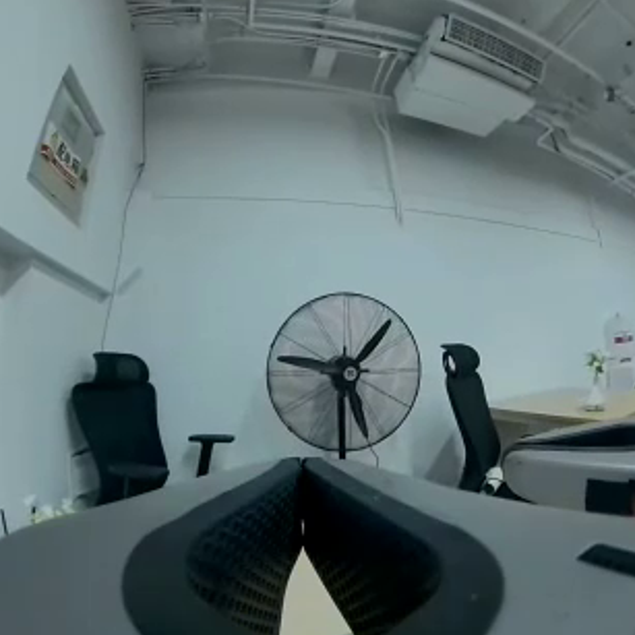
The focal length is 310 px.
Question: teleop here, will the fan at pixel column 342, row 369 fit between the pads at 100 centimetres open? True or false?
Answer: True.

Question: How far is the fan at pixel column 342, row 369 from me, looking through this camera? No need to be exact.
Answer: That's 1.51 metres.

